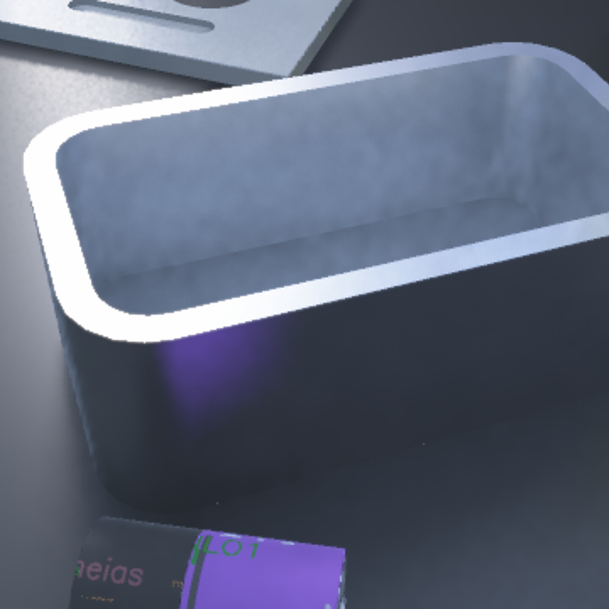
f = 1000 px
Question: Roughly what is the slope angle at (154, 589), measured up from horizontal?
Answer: 26 degrees.

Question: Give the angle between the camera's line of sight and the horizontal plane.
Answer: 43 degrees.

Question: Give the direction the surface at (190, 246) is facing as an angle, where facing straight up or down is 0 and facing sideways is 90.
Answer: 90 degrees.

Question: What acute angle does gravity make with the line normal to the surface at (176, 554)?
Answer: 6 degrees.

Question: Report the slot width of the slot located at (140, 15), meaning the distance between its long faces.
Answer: 1.3 cm.

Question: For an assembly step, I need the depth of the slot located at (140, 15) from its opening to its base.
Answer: 0.3 cm.

